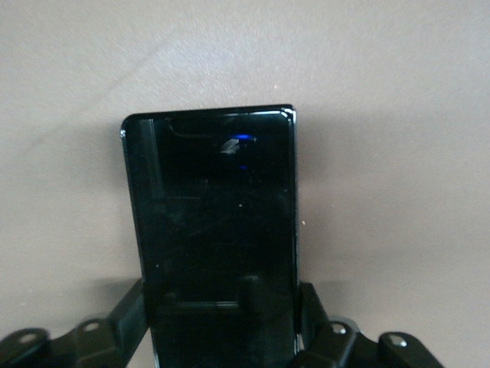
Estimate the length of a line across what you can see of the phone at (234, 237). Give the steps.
True size ≈ 6.6 cm
Endpoints: (137, 239), (296, 236)
Apparent size = √((296 − 137)² + (239 − 236)²) = 159 px
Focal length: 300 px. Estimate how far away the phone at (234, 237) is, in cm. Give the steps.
Distance from the camera = focal length × true size / apparent size = 300 × 6.6 / 159 = 12.5 cm
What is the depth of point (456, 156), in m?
0.135
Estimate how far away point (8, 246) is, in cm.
14.0
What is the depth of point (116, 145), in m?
0.130
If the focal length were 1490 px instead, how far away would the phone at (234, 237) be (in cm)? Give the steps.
Distance from the camera = focal length × true size / apparent size = 1490 × 6.6 / 159 = 61.8 cm
